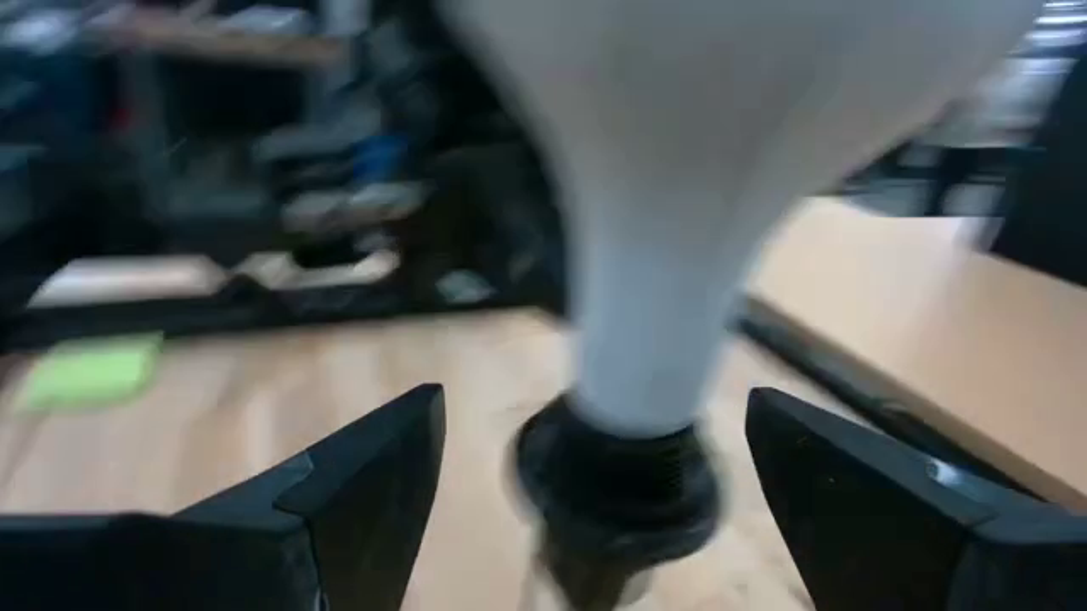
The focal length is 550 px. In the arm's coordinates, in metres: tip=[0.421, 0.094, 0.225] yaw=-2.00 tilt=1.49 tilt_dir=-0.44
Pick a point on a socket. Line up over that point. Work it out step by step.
Socket: at (622, 484)
Spot straight below the gripper: (599, 400)
Error right in the picture ≈ 0.006 m
Error up in the picture ≈ -0.007 m
Picture right, in the arm's axes = (cos(yaw), sin(yaw)) = (cos(-2.00), sin(-2.00)) = (-0.416, -0.909)
Picture up, in the arm's axes = (-sin(yaw), cos(yaw)) = (0.909, -0.416)
Move = error right · picture right + error up · picture up = 0.006 · (-0.416, -0.909) + (-0.007) · (0.909, -0.416) = (-0.009, -0.003) m
Goal = tip + move = (0.421, 0.094) + (-0.009, -0.003) = (0.412, 0.091) m
Length of the move = √((-0.009)² + (-0.003)²) = 0.009 m
Lined up before moving (within 0.02 m)? 0.009 < 0.02, so yes
